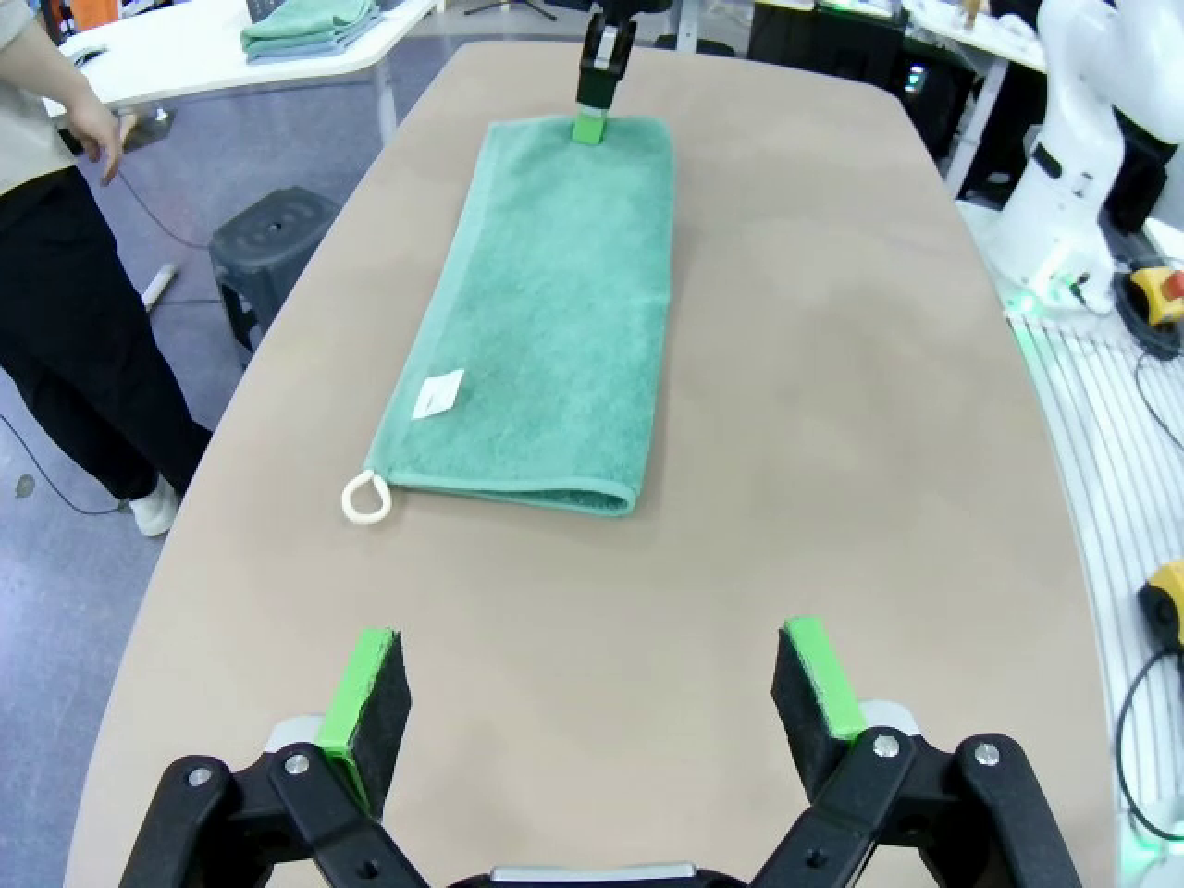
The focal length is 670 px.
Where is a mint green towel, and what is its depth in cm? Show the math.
Pixel: (548, 306)
Edges: (427, 310), (662, 342)
Apparent size = sqrt((662 - 427)^2 + (342 - 310)^2) = 237 px
Actual size ≈ 16.9 cm
Distance from the camera = focal length * actual size / apparent size = 670 * 16.9 / 237 = 47.8 cm
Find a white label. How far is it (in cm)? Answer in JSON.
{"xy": [437, 396], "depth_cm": 42.0}
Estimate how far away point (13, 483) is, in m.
1.307
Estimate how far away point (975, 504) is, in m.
0.392
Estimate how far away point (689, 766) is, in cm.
29.9
